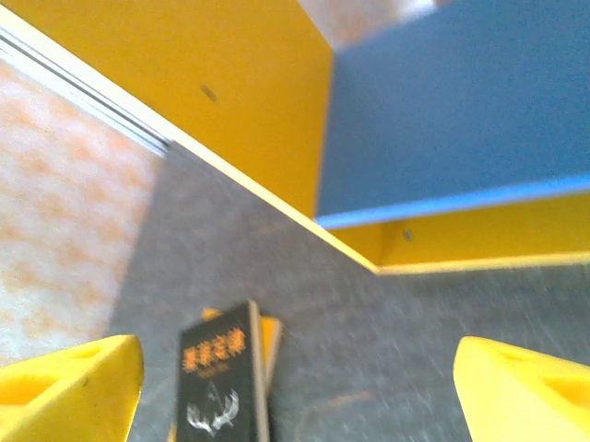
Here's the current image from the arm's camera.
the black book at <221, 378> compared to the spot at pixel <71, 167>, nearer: the black book at <221, 378>
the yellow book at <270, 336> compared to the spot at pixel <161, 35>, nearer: the spot at pixel <161, 35>
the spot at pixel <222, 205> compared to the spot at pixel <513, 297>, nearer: the spot at pixel <513, 297>
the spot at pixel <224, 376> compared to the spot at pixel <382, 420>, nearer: the spot at pixel <382, 420>
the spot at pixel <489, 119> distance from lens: 9.7 inches
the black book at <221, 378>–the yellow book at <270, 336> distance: 3.1 inches
